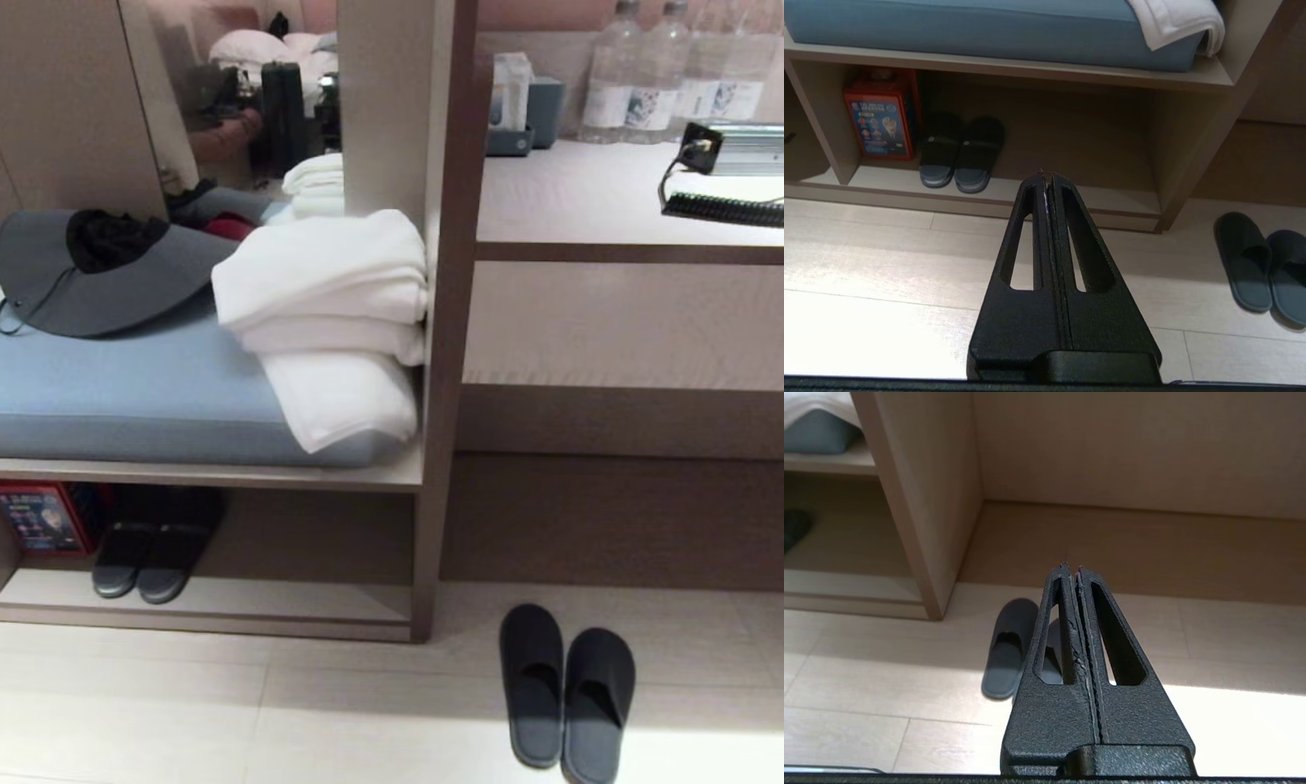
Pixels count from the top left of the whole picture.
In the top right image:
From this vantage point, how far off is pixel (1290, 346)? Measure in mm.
Around 778 mm
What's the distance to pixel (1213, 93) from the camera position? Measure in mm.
Around 687 mm
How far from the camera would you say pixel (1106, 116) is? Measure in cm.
Around 111 cm
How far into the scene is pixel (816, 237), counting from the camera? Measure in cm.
Around 82 cm
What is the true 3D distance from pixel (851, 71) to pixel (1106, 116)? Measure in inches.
Around 28 in
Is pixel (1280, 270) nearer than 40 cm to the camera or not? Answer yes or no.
No
